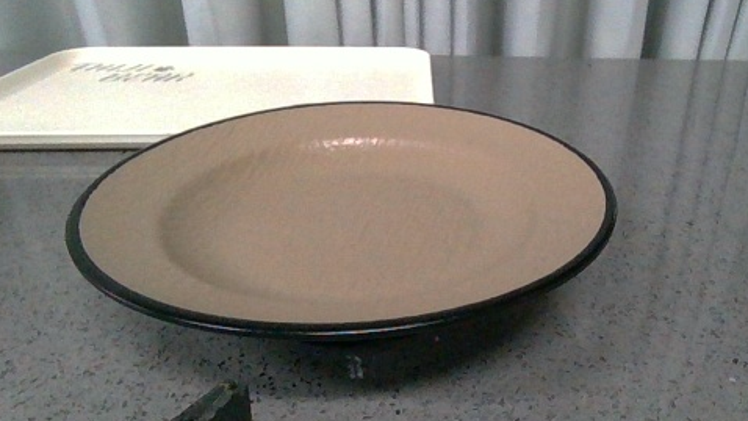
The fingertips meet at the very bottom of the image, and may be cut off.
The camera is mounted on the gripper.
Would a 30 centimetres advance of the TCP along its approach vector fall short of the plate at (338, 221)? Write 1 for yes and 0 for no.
0
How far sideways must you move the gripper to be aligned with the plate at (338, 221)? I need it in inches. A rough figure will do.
2 inches to the left
